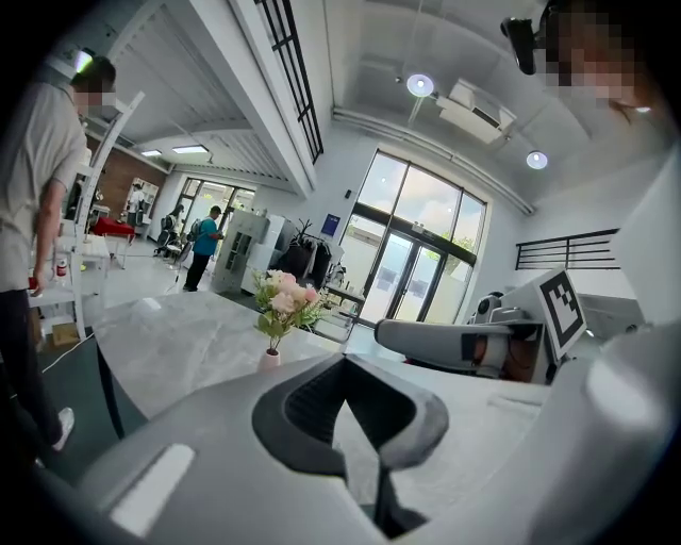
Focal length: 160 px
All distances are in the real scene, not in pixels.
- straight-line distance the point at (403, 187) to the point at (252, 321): 170.4 inches
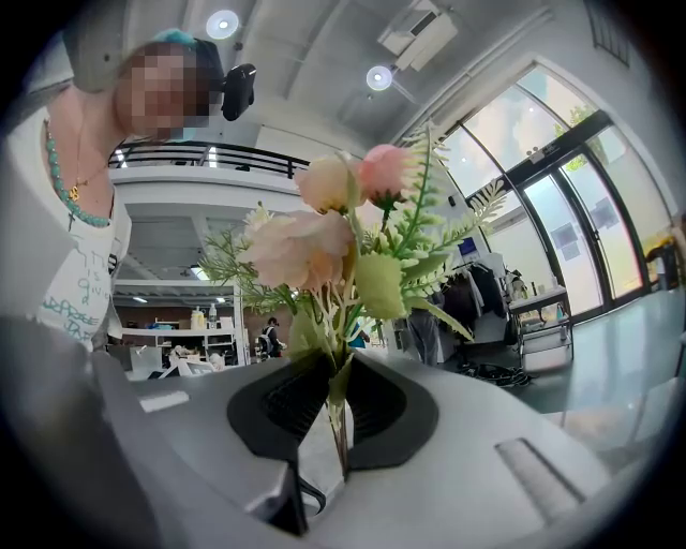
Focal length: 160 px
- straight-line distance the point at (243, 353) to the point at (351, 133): 204.1 inches
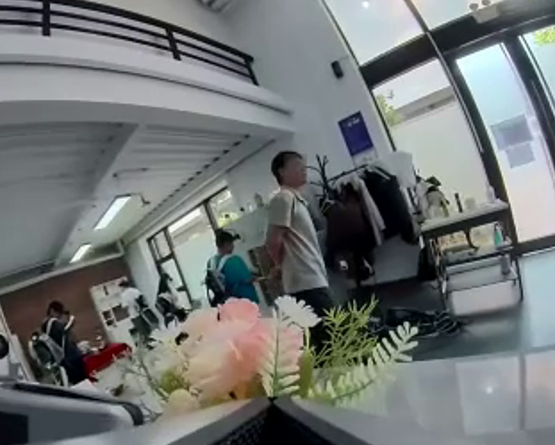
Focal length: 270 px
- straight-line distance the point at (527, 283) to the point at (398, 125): 85.9 inches
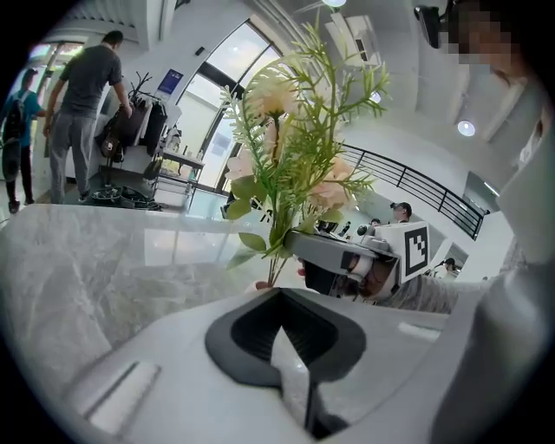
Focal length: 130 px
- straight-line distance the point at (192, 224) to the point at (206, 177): 125.3 inches
